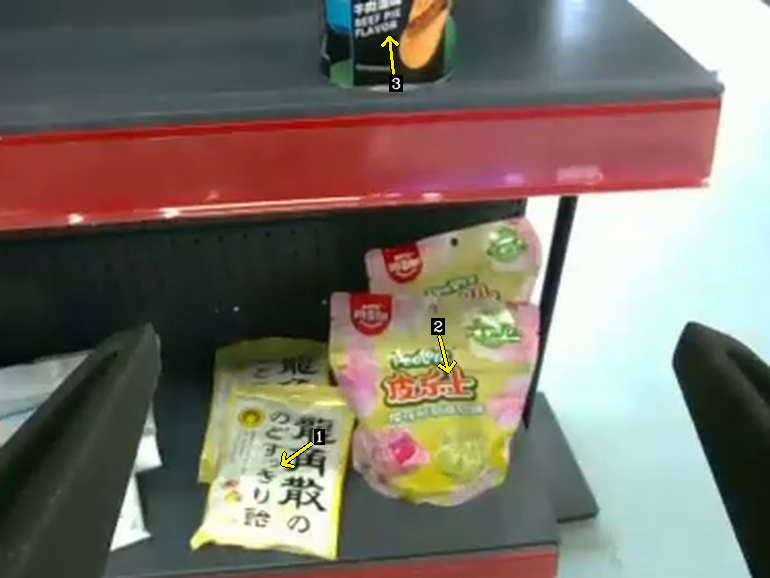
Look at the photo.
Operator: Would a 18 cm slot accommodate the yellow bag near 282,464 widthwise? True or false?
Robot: true
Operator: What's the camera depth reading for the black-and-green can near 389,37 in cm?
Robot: 28.7 cm
